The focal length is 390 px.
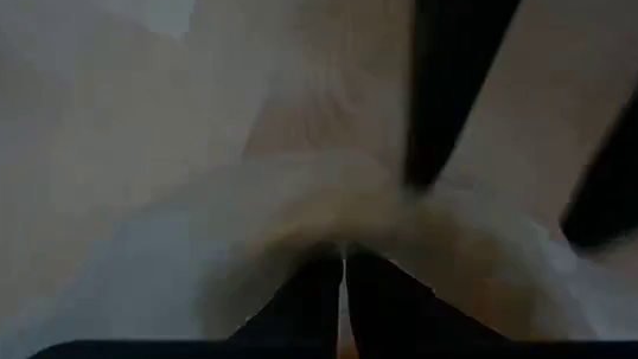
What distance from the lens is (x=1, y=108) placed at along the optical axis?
153 millimetres

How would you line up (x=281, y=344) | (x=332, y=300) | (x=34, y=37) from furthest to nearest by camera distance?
(x=34, y=37), (x=332, y=300), (x=281, y=344)

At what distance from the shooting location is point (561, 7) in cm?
15.5

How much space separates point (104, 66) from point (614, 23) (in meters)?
0.20

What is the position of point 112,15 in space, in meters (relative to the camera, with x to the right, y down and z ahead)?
(-0.084, -0.066, 0.152)

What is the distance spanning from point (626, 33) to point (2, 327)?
0.28 meters

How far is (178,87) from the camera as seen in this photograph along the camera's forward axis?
15.4 cm

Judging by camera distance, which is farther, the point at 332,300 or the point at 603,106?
the point at 603,106

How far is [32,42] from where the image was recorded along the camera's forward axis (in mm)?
152

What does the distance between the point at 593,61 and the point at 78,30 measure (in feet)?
0.68

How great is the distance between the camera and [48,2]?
0.15 metres

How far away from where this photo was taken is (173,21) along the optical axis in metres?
0.15

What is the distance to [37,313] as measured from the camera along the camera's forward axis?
15.3cm

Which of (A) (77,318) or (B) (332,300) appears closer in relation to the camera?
(B) (332,300)

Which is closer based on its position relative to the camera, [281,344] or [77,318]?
[281,344]

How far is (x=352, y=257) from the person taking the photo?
0.305 ft

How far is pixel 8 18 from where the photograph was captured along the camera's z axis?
15.1cm

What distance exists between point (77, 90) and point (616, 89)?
21.8cm

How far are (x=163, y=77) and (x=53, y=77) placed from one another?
45 mm

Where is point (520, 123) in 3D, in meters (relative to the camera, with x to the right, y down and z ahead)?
(0.080, -0.022, 0.157)

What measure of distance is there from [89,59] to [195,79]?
0.04m

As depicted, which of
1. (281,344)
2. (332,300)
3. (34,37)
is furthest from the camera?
(34,37)

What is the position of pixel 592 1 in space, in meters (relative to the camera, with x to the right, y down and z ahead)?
(0.107, -0.070, 0.156)
